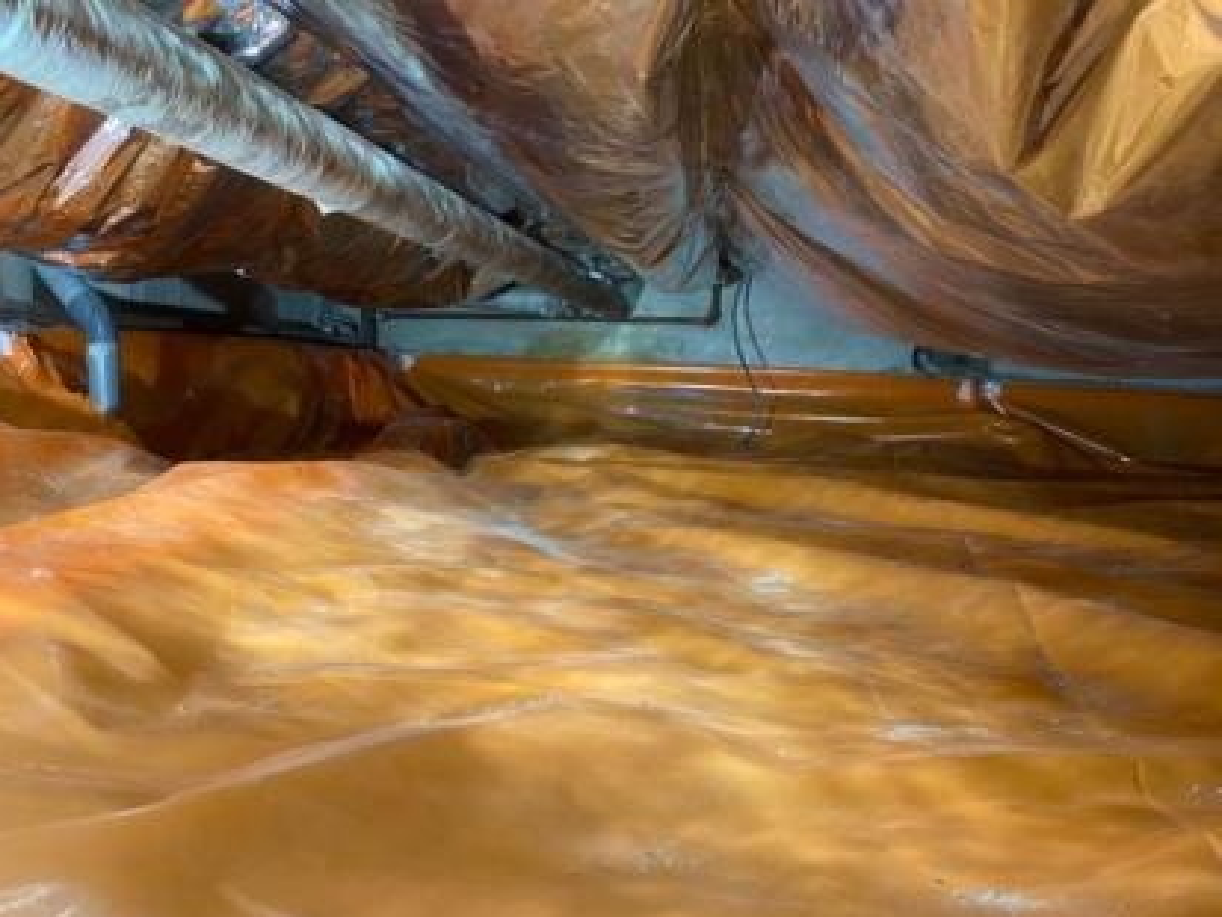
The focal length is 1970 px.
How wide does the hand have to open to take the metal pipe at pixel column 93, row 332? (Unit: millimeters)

67 millimeters

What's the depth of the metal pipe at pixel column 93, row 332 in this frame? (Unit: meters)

4.129 meters

